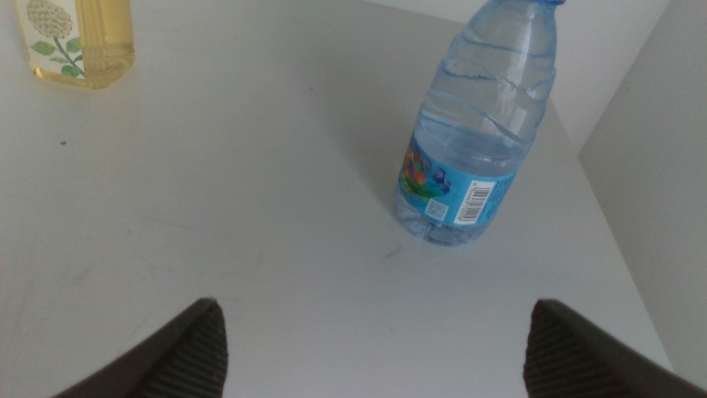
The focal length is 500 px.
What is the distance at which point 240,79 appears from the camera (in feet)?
1.32

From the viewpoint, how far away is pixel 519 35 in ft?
0.76

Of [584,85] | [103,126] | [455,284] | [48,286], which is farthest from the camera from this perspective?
[584,85]

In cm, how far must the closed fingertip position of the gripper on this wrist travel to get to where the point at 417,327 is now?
15.0

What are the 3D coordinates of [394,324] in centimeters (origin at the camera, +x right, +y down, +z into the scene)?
(2.2, 6.6, 26.0)

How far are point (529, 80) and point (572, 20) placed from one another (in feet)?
1.33

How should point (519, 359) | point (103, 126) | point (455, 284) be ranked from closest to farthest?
point (519, 359)
point (455, 284)
point (103, 126)

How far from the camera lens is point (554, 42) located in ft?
0.77

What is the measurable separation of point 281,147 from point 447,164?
0.13m

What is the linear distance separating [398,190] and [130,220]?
0.15m

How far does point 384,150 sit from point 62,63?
0.23 m

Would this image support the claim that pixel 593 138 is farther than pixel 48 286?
Yes

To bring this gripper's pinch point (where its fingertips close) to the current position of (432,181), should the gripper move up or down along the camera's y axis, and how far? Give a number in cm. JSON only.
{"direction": "up", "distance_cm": 4.1}

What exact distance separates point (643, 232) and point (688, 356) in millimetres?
136

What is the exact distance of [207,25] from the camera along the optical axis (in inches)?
17.91

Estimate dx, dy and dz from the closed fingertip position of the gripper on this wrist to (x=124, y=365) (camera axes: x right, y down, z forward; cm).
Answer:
(-4.5, -0.3, -3.4)

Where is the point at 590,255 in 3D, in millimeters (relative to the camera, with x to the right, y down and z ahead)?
(157, 38, 332)

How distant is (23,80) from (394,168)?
266 millimetres

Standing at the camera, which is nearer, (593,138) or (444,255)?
(444,255)

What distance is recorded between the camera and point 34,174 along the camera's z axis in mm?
286

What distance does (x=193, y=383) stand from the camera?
0.320 ft

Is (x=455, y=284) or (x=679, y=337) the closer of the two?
(x=455, y=284)

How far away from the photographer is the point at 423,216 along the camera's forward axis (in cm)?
29.3

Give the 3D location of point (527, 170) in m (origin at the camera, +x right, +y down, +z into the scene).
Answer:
(0.136, -0.021, 0.390)

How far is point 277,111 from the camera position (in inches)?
14.94

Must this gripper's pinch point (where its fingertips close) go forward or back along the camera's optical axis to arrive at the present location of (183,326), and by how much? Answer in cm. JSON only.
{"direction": "back", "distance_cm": 2.0}

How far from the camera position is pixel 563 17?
0.58 metres
